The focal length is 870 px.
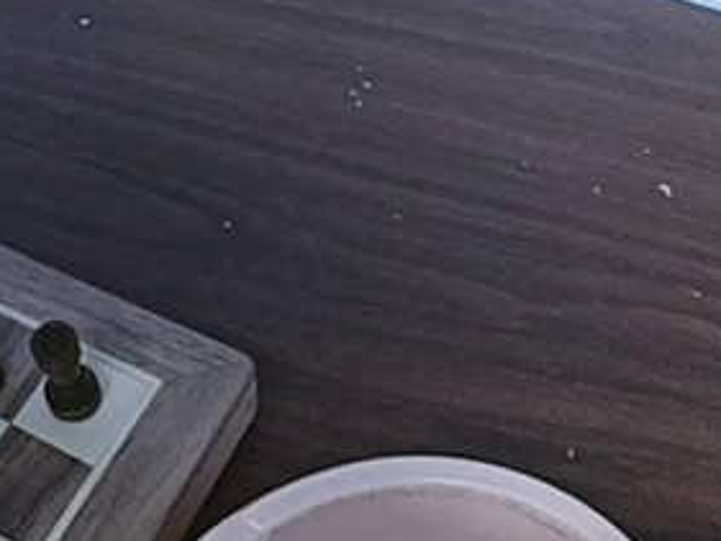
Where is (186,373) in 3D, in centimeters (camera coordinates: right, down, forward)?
(-5.2, 3.0, 25.3)

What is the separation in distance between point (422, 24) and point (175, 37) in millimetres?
119

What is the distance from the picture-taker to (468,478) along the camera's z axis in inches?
8.31

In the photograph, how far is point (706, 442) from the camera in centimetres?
28.0

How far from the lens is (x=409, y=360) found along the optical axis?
11.49 inches

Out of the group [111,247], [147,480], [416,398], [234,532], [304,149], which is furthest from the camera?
[304,149]

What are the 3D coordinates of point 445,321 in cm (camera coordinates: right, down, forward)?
(3.0, 1.8, 30.3)

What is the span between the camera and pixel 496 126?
0.37 meters

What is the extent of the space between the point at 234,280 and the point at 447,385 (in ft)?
0.28

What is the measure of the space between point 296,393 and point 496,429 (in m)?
0.07

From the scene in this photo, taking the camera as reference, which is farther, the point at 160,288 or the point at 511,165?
the point at 511,165

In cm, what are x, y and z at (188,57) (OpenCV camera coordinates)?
(-7.8, -9.8, 38.6)

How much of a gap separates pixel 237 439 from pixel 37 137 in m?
0.17

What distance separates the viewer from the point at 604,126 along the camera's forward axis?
37.6 centimetres

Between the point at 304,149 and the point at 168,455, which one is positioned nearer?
the point at 168,455

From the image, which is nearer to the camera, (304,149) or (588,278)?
(588,278)

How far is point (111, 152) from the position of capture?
0.34m

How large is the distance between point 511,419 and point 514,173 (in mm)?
115

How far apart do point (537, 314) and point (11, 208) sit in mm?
204

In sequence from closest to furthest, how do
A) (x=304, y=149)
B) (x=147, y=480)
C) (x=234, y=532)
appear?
(x=234, y=532)
(x=147, y=480)
(x=304, y=149)

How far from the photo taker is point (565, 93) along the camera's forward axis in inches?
15.35

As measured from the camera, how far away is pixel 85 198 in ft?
1.07

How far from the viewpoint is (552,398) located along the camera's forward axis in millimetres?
287
